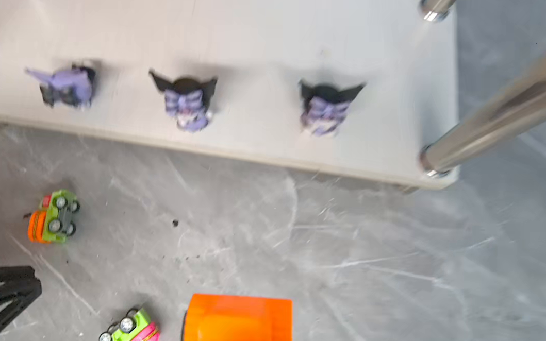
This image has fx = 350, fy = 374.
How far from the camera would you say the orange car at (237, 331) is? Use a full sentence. From the viewpoint of this photo, the orange car at (237, 331) is 3 in away.
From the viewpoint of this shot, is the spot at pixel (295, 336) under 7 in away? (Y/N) N
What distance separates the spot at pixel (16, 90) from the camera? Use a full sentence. As far as I can tell, the spot at pixel (16, 90) is 12 in from the camera.
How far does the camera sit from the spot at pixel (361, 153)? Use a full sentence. The distance from the camera to the spot at pixel (361, 153) comes out to 13 in.
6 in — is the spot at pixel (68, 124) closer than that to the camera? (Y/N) N
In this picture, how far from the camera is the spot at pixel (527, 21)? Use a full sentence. The z-distance from the camera to the spot at pixel (527, 21) is 19 in.
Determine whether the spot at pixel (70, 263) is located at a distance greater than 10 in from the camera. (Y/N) Y
